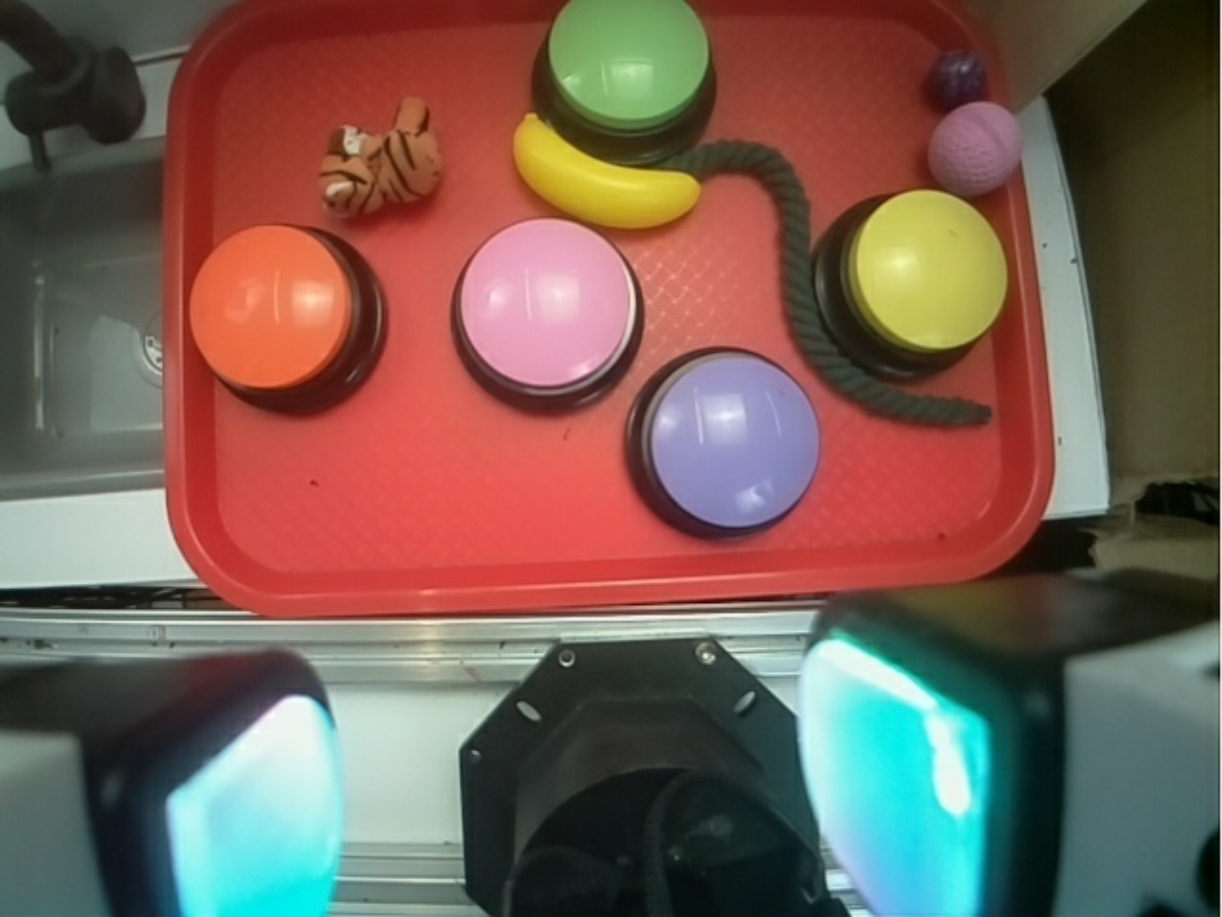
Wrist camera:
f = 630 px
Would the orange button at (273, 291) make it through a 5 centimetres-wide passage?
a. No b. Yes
a. No

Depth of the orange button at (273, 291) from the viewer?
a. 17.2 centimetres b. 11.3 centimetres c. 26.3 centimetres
c. 26.3 centimetres

